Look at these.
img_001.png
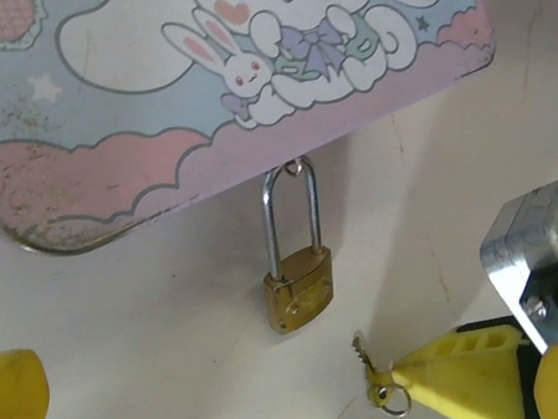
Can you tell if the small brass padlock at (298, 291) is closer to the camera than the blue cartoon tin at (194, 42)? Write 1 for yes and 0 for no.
0
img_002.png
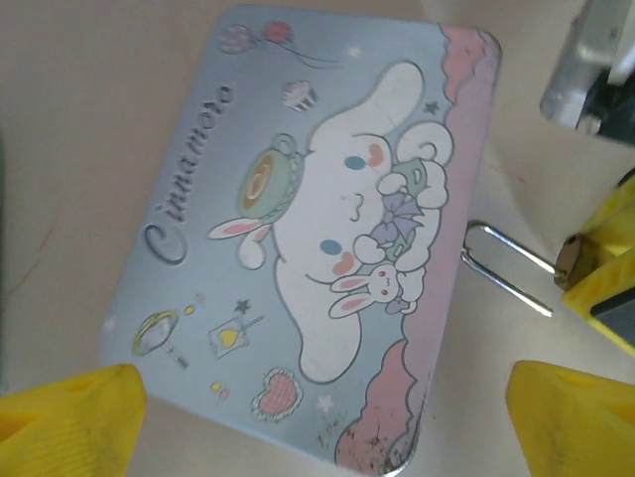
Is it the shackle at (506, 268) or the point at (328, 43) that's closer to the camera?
The point at (328, 43).
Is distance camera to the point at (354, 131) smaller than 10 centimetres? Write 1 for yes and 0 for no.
0
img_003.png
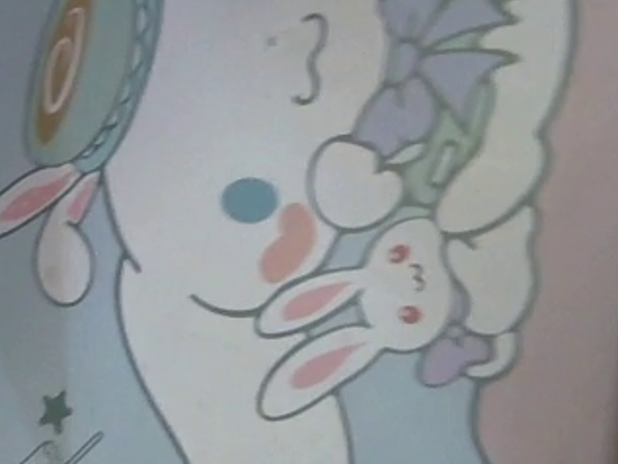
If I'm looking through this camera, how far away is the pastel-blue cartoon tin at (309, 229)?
~9.0 centimetres.
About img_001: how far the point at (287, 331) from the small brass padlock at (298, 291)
~1.8 centimetres.
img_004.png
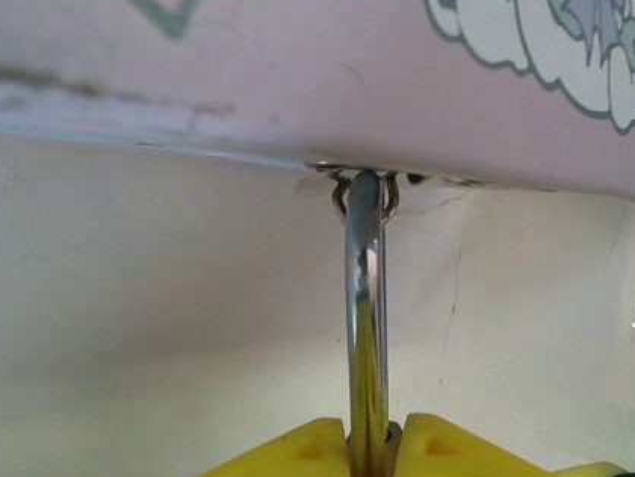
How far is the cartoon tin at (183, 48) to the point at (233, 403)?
~9.3 centimetres.
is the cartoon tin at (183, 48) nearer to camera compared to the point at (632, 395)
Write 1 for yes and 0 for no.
1
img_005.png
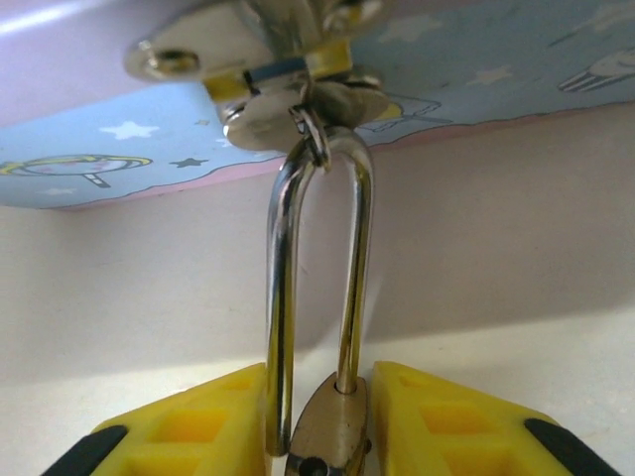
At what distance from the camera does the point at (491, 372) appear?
~9.1 centimetres.
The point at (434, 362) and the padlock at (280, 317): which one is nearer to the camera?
The padlock at (280, 317).
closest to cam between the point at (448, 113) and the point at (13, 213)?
The point at (448, 113).
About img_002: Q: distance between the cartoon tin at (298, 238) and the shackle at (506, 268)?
~12.0 centimetres.
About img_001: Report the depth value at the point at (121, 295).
~17.1 centimetres.
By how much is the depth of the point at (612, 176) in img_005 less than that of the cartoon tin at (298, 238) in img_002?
6.5 centimetres.
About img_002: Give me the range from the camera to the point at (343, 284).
~14.5 centimetres.
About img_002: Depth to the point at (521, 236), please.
~20.7 centimetres.
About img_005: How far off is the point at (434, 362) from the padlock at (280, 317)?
~5.2 centimetres.
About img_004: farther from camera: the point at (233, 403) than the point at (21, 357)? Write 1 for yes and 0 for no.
1
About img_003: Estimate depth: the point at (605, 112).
~7.4 centimetres.
